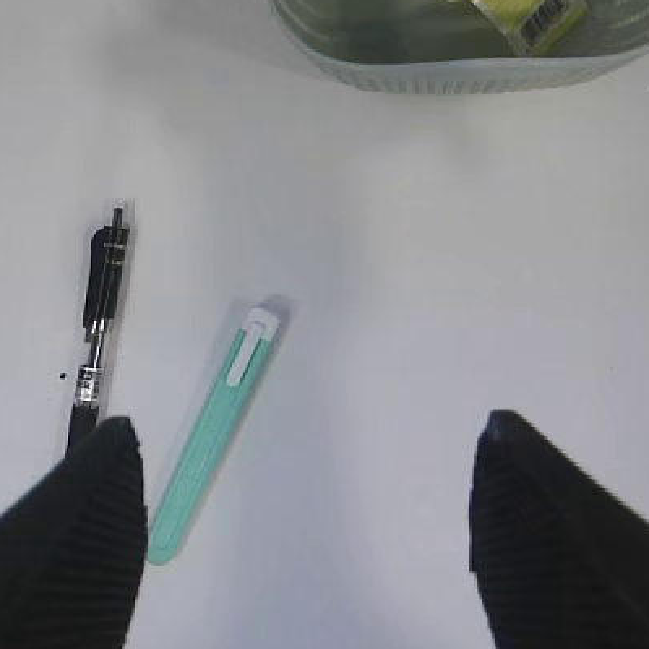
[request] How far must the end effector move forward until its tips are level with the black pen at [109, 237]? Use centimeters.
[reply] About 24.2 cm, forward only.
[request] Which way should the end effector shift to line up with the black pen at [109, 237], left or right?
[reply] I'd say left.
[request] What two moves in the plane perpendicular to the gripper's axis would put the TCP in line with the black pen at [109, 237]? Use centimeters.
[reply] It's 8.4 cm left and 6.4 cm down.
